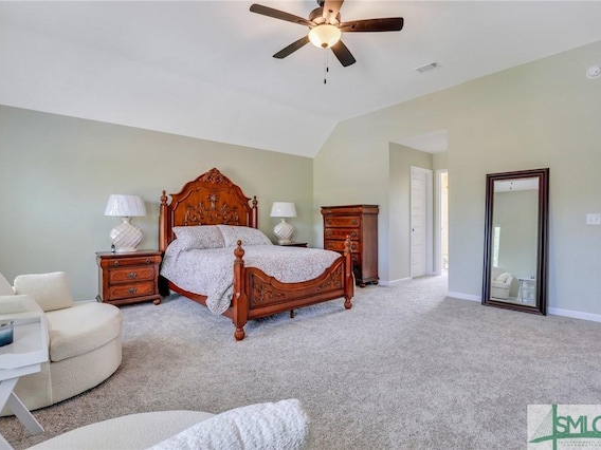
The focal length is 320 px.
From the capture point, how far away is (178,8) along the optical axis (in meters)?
2.79

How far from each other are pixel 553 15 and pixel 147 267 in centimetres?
519

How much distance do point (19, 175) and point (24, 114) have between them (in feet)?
2.43

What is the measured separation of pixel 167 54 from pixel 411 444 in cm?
416

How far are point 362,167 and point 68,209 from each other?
15.0 feet

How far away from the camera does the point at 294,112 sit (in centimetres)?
555

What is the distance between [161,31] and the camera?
3.11 meters

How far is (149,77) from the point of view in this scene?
4.01m

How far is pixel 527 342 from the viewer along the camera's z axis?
2864 millimetres

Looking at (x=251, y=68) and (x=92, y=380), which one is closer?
(x=92, y=380)

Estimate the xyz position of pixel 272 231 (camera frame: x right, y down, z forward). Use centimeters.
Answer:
(-54, 13, 610)

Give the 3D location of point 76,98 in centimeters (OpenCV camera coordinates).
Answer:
(-278, -157, 390)

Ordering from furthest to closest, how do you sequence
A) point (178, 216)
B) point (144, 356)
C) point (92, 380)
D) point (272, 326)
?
point (178, 216), point (272, 326), point (144, 356), point (92, 380)

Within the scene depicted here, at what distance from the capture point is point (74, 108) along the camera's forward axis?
157 inches

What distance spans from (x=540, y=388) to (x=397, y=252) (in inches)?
144

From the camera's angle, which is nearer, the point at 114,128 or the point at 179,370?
the point at 179,370

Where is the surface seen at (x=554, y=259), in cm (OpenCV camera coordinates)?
(299, 40, 374)

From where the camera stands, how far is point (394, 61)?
3801 mm

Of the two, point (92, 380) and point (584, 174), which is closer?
point (92, 380)

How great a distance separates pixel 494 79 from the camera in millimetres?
4147

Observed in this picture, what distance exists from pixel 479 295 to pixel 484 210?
3.78 ft

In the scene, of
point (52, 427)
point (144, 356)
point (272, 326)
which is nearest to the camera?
point (52, 427)

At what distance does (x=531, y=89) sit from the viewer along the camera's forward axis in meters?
3.88
